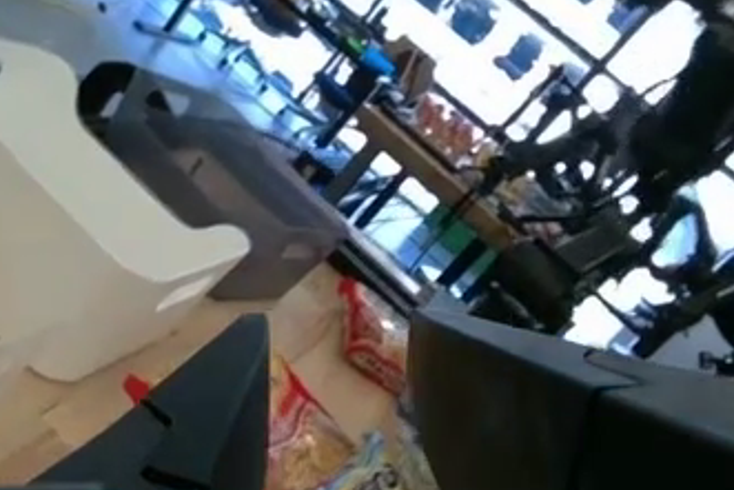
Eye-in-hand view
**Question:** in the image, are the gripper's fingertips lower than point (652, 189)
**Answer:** yes

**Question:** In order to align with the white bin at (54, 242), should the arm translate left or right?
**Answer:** left

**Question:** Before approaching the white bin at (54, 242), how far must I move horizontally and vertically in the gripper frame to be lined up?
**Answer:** 11.1cm left and 6.7cm down

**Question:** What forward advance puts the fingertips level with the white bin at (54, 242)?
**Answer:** 21.1cm

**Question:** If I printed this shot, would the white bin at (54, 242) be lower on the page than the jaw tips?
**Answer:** no

